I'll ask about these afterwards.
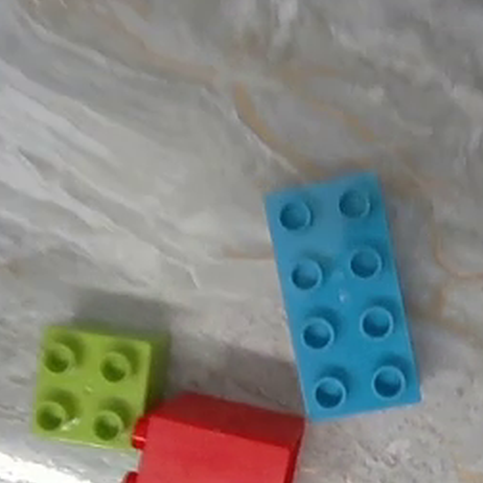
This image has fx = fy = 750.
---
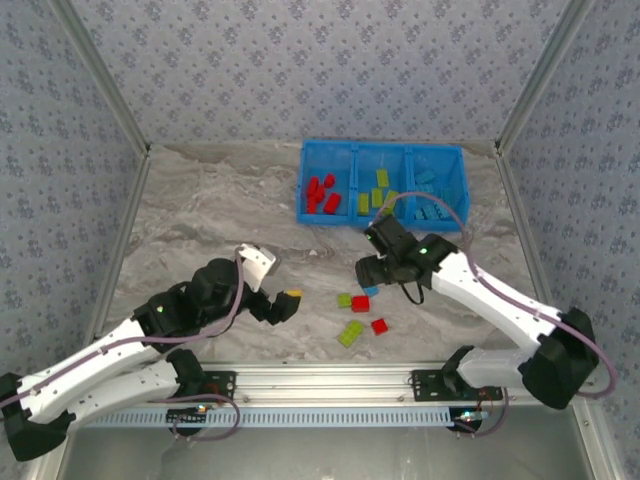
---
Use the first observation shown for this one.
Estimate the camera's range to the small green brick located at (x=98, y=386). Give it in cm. 20.7 cm.
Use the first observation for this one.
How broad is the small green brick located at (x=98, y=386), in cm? 3.4 cm.
